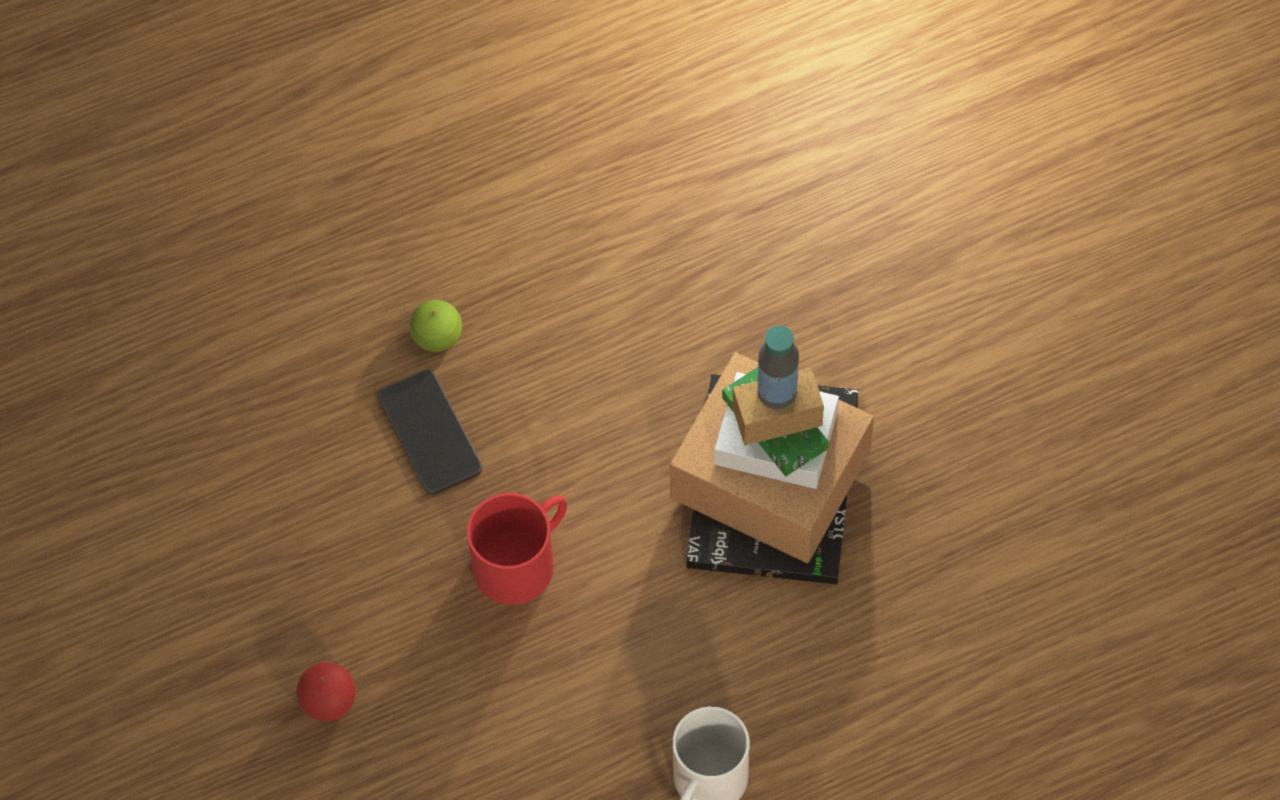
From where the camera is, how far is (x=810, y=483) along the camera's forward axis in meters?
3.696

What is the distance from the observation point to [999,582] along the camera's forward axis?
377.3 cm

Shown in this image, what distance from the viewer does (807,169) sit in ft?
13.167

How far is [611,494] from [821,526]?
252 mm

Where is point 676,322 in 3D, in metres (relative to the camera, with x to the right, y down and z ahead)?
(0.042, -0.090, 3.925)

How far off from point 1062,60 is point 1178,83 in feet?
0.463

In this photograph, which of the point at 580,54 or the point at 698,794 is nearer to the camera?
the point at 698,794

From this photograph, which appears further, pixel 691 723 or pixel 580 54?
pixel 580 54

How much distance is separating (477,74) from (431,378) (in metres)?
0.417

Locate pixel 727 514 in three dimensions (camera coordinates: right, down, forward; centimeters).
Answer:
(9.7, 12.7, 376.0)

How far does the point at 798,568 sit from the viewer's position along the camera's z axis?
3.762 meters

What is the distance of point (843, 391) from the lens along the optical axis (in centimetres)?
385.9

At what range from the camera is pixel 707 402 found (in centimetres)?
375.5

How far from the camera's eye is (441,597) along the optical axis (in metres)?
3.776

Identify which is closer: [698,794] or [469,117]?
[698,794]

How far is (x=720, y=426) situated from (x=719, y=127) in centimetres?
46.5

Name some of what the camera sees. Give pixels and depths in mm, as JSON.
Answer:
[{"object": "phone", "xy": [430, 432], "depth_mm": 3858}, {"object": "mug", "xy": [513, 546], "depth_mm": 3798}]

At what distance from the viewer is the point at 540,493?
3.831 meters
